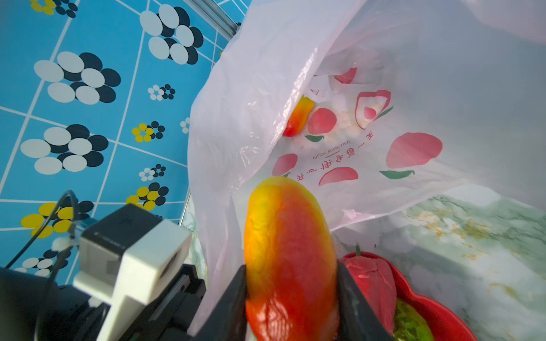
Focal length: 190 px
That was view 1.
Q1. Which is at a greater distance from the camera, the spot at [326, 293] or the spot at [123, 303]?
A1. the spot at [123, 303]

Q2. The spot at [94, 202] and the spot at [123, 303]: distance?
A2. 510 millimetres

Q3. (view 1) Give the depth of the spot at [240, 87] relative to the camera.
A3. 172 millimetres

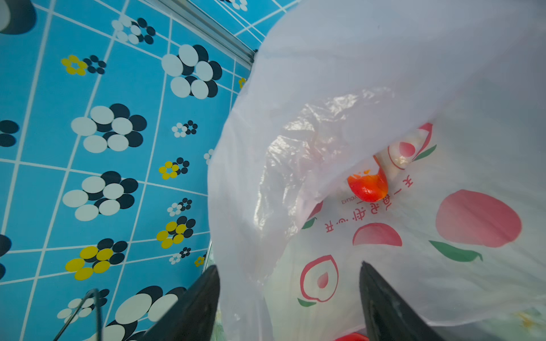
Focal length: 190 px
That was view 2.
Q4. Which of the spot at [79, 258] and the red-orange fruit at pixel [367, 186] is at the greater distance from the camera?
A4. the spot at [79, 258]

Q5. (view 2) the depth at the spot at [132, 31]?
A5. 404 millimetres

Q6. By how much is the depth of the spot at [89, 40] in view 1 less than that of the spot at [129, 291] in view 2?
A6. 111 millimetres

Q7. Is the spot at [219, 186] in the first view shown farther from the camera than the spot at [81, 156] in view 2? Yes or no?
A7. no

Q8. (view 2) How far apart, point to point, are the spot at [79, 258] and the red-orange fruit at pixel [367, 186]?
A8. 611 millimetres

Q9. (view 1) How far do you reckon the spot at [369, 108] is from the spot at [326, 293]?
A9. 301 millimetres

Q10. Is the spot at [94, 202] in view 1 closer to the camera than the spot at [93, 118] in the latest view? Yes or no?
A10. no

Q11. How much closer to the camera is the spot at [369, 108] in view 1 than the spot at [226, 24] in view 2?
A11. 167 millimetres

